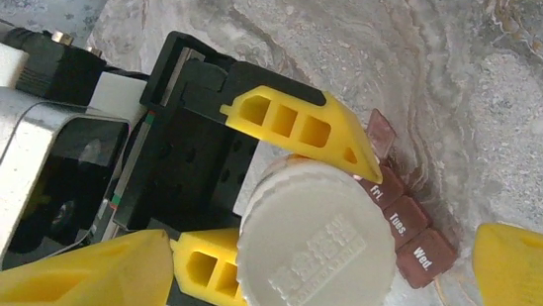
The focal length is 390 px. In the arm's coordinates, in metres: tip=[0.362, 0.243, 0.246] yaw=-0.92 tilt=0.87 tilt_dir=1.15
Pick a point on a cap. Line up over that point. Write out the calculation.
Cap: pixel (315, 256)
Going straight down, the gripper lands at: (327, 244)
Error right in the picture: about -0.003 m
Error up in the picture: about -0.004 m
Picture right, in the arm's axes = (cos(yaw), sin(yaw)) = (cos(-0.92), sin(-0.92)) = (0.606, -0.796)
Picture up, in the arm's axes = (-sin(yaw), cos(yaw)) = (0.796, 0.606)
Move = error right * picture right + error up * picture up = -0.003 * (0.606, -0.796) + (-0.004) * (0.796, 0.606) = (-0.005, 0.000) m
New position = tip + move = (0.362, 0.243) + (-0.005, 0.000) = (0.357, 0.243) m
Distance to move = sqrt((-0.005)^2 + 0.000^2) = 0.005 m
Lined up before moving (within 0.02 m)? 0.005 < 0.02, so yes
